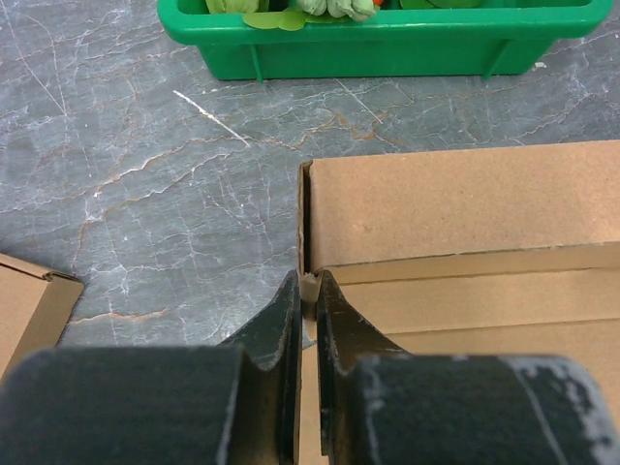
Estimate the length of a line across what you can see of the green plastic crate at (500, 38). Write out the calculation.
Actual size ≈ 22.0 cm
Opposite edges: (174, 40), (555, 40)
Size in the image = 555 − 174 = 381 px
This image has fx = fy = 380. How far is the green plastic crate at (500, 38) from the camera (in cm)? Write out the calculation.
Distance = focal length × actual size / size in the image = 380 × 22.0 / 381 = 21.9 cm
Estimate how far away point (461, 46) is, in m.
0.225
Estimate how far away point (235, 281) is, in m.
0.226
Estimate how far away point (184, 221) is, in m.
0.236
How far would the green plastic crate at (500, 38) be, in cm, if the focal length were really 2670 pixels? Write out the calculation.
Distance = focal length × actual size / size in the image = 2670 × 22.0 / 381 = 154.2 cm
